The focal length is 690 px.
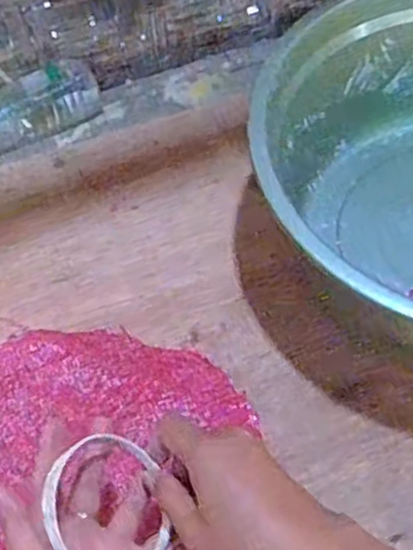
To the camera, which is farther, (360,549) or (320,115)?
(320,115)

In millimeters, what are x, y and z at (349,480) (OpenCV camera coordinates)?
(124, 178, 590)

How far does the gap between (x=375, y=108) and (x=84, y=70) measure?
387 millimetres

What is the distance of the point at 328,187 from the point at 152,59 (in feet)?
1.24

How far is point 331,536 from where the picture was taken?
40.4 centimetres

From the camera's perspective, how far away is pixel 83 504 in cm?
45.8

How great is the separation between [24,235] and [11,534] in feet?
1.31

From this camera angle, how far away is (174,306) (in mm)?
687

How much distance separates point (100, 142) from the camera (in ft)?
2.62

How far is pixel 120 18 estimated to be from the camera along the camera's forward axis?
93.0cm

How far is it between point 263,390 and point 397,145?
336 millimetres

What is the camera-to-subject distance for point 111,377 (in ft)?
2.11

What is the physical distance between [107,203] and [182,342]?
0.641 feet

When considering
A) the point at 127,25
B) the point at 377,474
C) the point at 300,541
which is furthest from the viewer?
the point at 127,25

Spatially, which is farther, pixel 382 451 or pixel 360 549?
pixel 382 451

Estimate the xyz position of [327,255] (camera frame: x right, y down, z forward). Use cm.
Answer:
(9.1, -1.4, 51.8)

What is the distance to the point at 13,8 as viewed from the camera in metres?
0.87

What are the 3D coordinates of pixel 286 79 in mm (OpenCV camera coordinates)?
(75, -183, 655)

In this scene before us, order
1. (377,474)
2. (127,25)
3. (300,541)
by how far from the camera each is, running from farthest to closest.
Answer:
(127,25) → (377,474) → (300,541)

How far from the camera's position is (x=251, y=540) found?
39.4cm

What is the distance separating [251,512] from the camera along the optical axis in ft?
1.31

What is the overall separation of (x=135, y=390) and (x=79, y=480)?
0.18 meters

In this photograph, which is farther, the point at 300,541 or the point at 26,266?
the point at 26,266
